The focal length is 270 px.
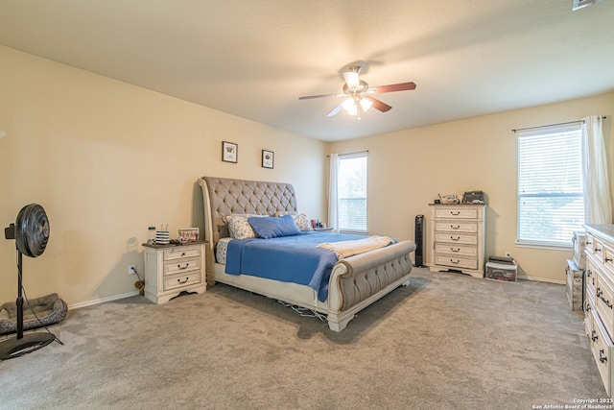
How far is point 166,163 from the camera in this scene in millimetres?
3822

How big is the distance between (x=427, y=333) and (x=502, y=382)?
0.71m

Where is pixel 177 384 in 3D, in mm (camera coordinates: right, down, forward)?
(-840, 1159, 1767)

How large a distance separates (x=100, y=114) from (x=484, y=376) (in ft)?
14.8

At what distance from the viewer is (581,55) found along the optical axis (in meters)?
2.74

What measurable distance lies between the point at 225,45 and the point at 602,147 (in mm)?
4947

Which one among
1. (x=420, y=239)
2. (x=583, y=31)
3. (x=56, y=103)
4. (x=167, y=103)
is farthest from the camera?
(x=420, y=239)

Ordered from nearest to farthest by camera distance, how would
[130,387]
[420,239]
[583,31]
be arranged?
[130,387] → [583,31] → [420,239]

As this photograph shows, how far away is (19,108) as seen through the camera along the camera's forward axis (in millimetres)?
2754

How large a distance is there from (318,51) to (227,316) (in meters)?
2.84

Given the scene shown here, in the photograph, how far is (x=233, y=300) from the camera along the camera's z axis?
339 centimetres

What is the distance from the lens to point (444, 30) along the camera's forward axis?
7.68 feet

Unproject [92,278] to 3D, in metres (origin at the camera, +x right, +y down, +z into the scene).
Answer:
(-2.50, 0.86, 3.18)

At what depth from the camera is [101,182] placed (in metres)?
3.24

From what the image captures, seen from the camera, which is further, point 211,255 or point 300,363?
point 211,255

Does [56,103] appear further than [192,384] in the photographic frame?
Yes

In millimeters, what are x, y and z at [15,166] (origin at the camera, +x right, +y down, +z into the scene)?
(-2908, -383, 2730)

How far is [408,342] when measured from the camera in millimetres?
2324

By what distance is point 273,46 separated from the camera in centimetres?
261

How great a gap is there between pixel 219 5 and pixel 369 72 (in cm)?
173

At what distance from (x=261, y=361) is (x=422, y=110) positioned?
4.16m

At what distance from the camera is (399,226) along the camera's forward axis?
18.4ft

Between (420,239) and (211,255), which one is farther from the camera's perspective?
(420,239)
